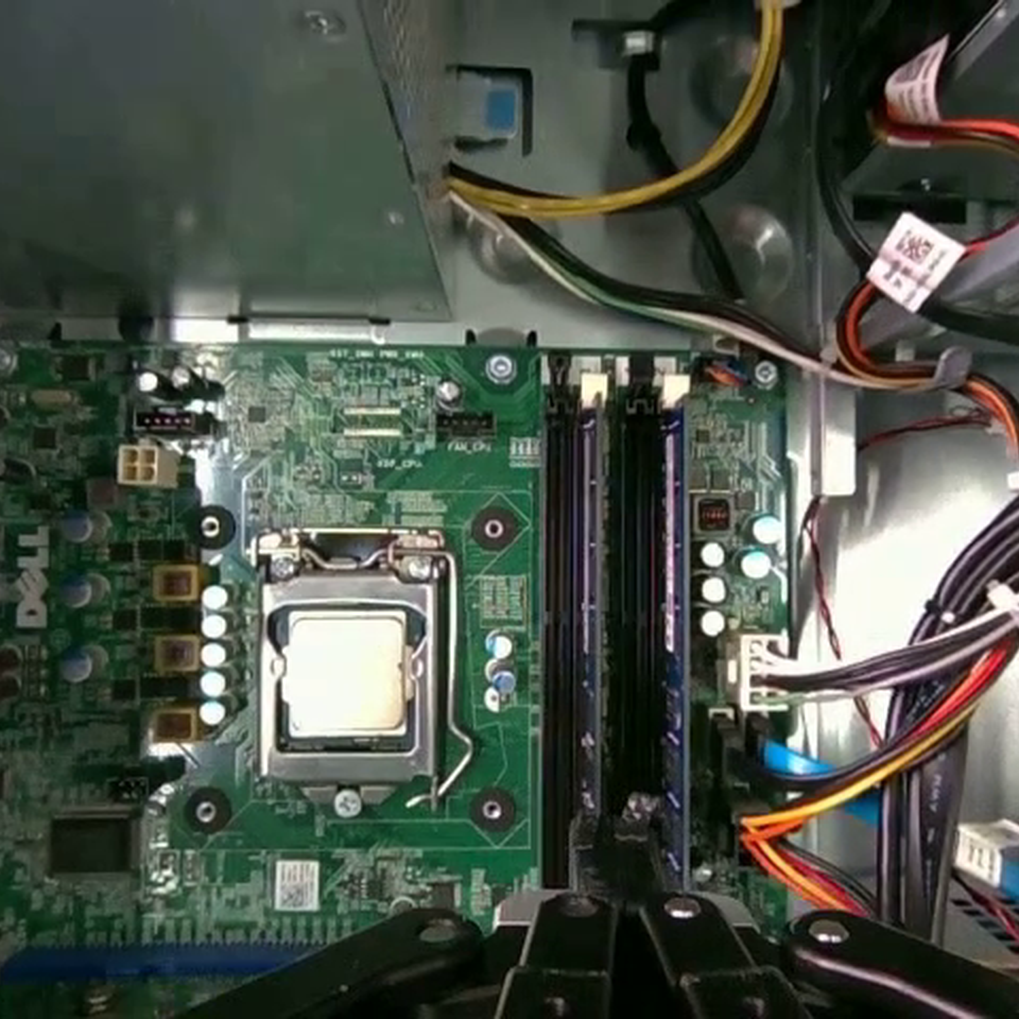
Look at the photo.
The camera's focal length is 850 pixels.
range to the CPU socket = 219 mm
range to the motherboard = 219 mm
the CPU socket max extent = 67 mm
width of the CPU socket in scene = 46 mm
